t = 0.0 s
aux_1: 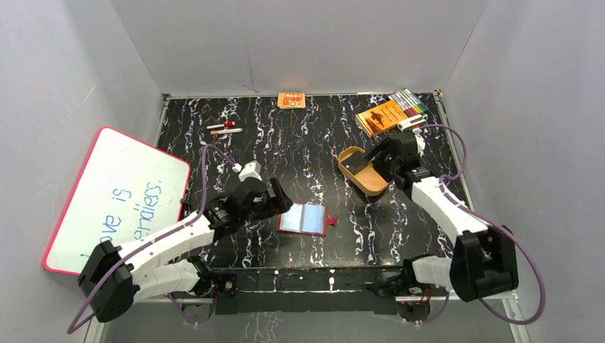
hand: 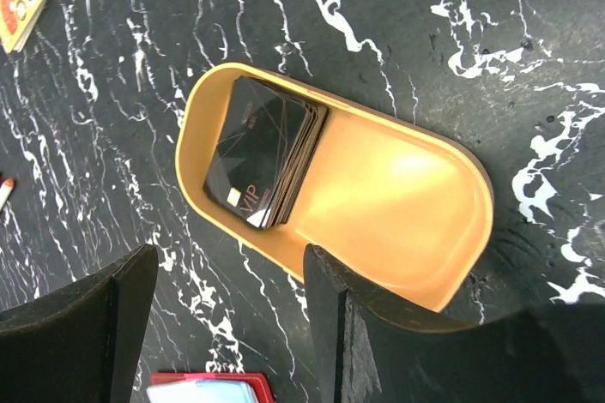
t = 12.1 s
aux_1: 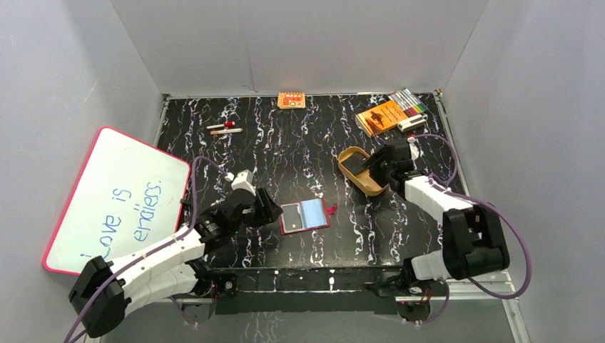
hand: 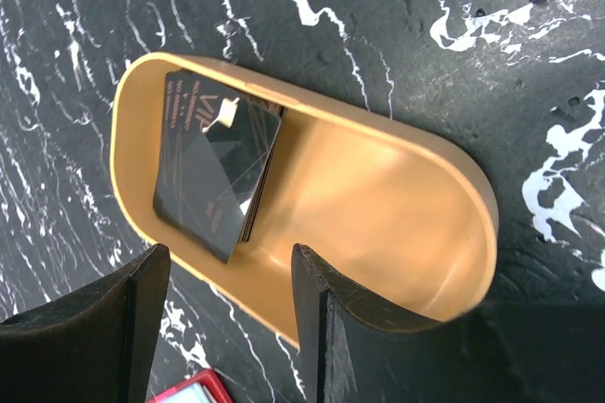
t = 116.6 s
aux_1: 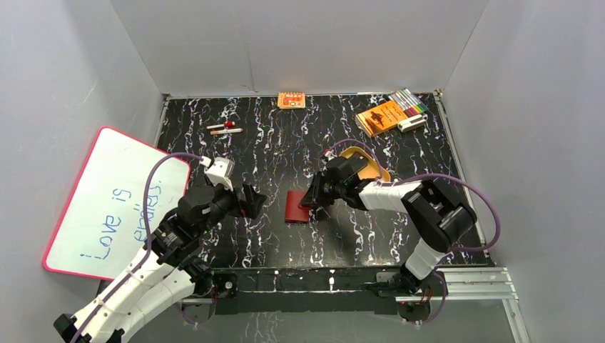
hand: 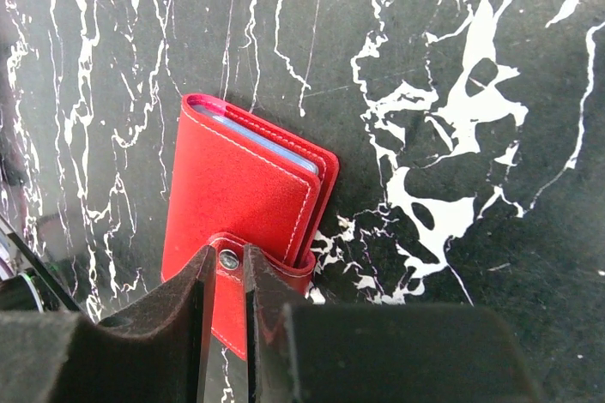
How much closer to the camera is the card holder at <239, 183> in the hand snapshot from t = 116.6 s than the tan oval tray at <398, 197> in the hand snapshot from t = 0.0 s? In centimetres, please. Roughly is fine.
7 cm

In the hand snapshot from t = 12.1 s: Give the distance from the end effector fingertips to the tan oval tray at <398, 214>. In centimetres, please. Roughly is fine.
8 cm

